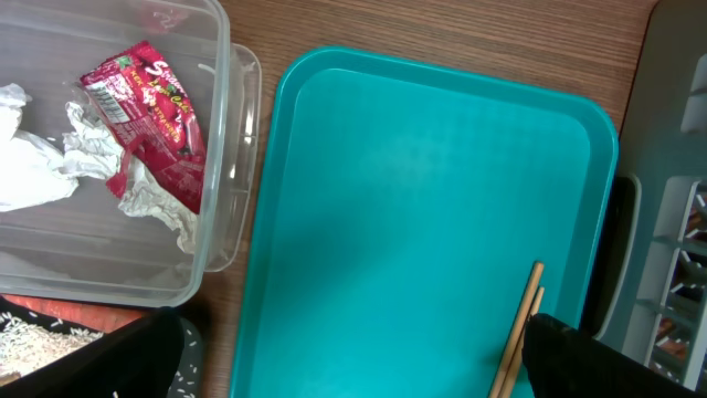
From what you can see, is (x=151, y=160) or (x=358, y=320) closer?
(x=151, y=160)

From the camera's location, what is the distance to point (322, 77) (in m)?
0.307

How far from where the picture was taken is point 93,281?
11.57 inches

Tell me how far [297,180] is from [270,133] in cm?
4.6

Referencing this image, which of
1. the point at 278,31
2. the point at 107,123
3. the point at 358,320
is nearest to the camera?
the point at 107,123

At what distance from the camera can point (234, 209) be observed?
1.016 ft

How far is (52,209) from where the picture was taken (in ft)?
0.966

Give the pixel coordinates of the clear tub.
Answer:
(224, 166)

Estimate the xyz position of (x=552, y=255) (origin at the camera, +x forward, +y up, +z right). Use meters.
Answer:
(0.336, -0.052, 0.187)

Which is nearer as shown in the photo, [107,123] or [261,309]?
[107,123]

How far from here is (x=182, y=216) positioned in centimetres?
28.7

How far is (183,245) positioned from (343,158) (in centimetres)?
15.1

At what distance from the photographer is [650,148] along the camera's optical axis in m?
0.302

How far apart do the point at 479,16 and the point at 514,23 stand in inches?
1.27

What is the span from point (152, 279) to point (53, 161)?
119 mm

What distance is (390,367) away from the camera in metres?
0.333

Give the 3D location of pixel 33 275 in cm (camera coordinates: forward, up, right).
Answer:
(28.4, -6.0, -25.6)

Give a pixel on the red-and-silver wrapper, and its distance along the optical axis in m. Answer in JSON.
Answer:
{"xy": [146, 111], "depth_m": 0.276}

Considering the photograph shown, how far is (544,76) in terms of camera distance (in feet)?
1.062
